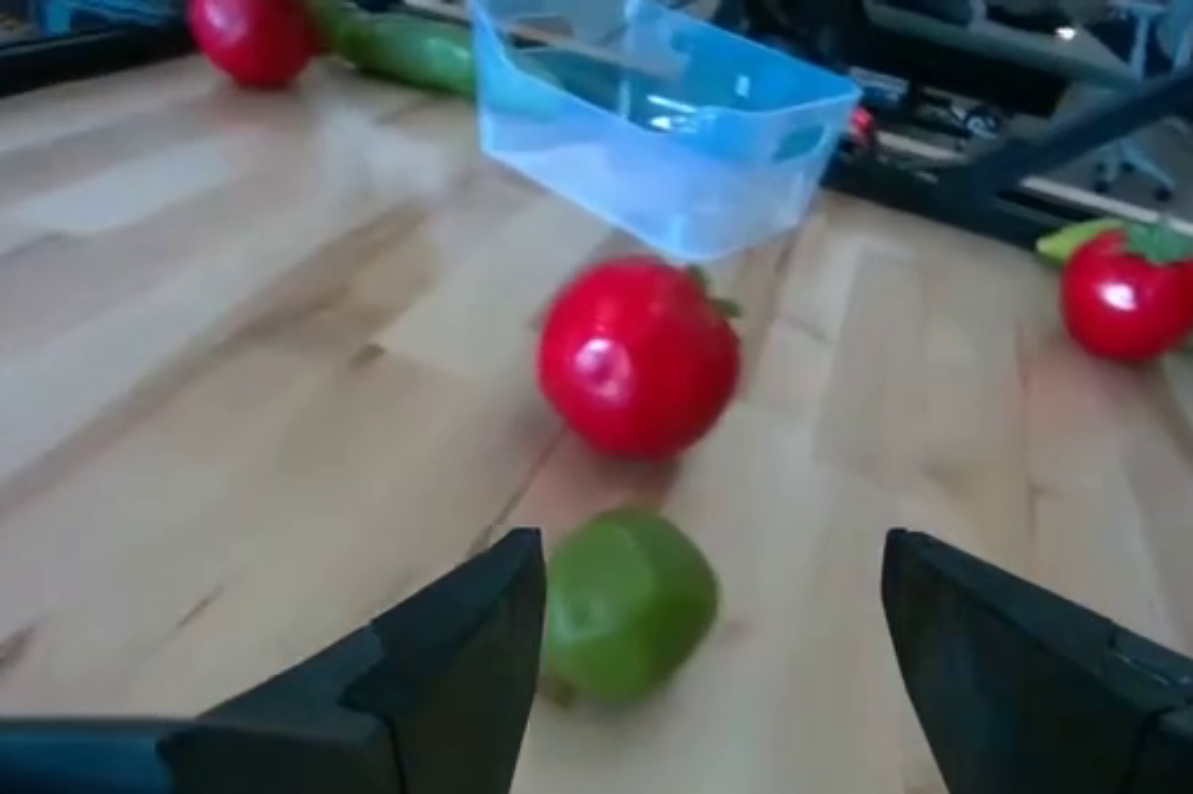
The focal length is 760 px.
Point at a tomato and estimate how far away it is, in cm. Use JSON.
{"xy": [638, 352], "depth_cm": 23.6}
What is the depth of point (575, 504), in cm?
25.1
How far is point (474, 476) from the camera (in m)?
0.251
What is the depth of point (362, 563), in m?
0.217
